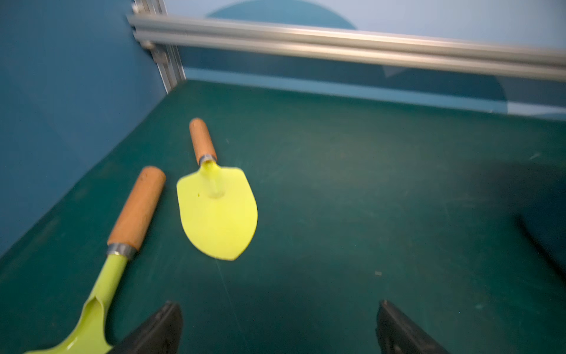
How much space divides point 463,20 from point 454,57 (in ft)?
0.224

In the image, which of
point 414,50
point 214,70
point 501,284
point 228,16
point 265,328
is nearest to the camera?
point 265,328

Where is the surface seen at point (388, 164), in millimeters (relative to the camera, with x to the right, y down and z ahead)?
(136, -27, 247)

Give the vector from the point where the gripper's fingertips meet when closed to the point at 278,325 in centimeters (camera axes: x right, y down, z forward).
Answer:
(-0.2, 4.1, 4.4)

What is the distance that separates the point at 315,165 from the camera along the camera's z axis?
0.241 metres

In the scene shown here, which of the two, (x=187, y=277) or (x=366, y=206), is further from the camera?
(x=366, y=206)

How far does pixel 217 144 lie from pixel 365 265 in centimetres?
21.2

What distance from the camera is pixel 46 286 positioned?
14.9cm

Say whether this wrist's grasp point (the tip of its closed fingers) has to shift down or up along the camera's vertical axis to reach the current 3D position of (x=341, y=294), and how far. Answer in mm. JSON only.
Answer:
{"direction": "down", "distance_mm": 27}

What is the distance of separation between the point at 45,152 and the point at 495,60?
23.12 inches

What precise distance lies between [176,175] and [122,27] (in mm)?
242

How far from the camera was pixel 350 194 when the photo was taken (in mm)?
216

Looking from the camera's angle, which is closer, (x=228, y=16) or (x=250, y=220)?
(x=250, y=220)

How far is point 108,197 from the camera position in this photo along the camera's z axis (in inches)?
7.91

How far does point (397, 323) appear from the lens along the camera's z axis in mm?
75

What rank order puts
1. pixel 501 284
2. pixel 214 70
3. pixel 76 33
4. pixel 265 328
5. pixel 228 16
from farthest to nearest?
1. pixel 214 70
2. pixel 228 16
3. pixel 76 33
4. pixel 501 284
5. pixel 265 328

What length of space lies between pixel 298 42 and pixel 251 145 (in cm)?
17.7

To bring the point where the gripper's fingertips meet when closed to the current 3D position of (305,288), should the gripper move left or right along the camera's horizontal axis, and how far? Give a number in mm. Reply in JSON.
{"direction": "right", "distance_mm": 20}

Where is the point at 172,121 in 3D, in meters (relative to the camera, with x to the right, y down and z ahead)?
(-0.158, -0.091, 0.290)

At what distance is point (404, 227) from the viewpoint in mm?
193

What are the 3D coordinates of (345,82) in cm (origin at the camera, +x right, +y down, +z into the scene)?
(12.1, -18.1, 36.3)

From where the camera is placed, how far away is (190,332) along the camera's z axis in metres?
0.135

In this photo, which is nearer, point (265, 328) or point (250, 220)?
point (265, 328)

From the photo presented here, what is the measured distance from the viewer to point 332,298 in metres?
0.152

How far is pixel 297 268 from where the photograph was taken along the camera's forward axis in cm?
16.5

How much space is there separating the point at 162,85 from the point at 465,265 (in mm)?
492

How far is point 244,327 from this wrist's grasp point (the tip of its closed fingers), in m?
0.064
